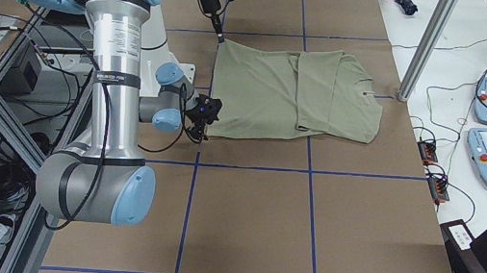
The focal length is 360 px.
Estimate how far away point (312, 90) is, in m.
1.47
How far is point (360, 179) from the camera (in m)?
1.22
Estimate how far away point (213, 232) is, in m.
1.10
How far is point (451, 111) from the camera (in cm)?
155.6
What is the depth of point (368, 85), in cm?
149.0
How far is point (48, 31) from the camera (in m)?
3.15
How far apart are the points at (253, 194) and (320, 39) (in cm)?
92.3
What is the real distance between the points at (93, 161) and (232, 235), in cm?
54.9
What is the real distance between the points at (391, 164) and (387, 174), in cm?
4.6
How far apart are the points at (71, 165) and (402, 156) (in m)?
1.08
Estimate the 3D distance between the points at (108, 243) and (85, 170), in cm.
48.9
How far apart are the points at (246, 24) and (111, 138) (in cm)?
132.3
